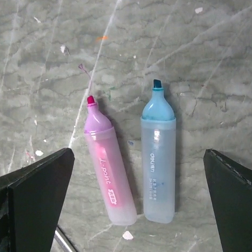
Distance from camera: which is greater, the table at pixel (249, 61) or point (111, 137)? point (111, 137)
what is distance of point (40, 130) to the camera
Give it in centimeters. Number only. 20.6
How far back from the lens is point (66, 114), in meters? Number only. 0.190
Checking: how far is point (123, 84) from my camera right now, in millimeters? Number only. 163
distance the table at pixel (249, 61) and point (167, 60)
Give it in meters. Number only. 0.048
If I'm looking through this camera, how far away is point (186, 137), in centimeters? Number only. 15.6
